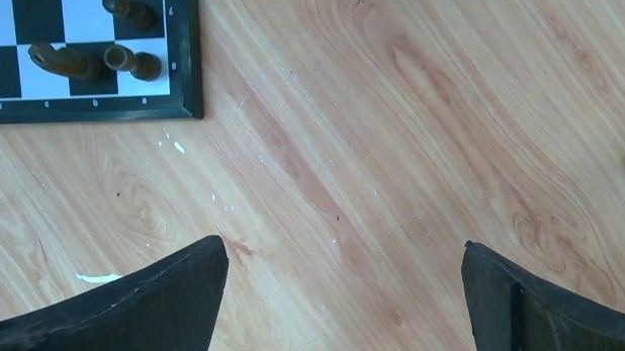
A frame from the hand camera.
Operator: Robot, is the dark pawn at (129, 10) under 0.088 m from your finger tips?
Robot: no
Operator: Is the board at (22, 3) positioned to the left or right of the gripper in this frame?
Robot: left
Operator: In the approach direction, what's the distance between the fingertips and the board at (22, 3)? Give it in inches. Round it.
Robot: 7
